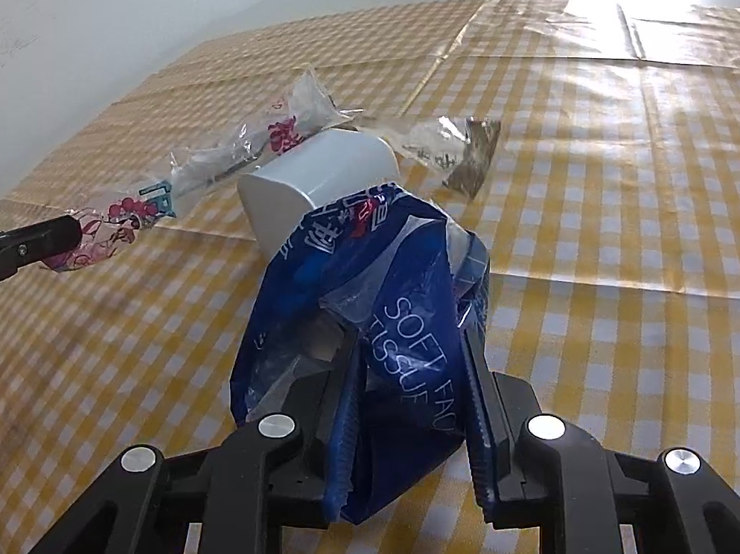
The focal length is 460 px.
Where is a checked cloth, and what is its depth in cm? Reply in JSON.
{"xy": [711, 282], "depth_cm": 18.1}
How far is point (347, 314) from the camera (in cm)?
11.9
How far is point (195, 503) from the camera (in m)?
0.064
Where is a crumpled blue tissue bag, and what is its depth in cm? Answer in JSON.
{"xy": [368, 282], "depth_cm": 11.8}
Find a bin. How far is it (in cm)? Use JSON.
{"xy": [324, 186], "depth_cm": 19.4}
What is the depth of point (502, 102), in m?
0.344
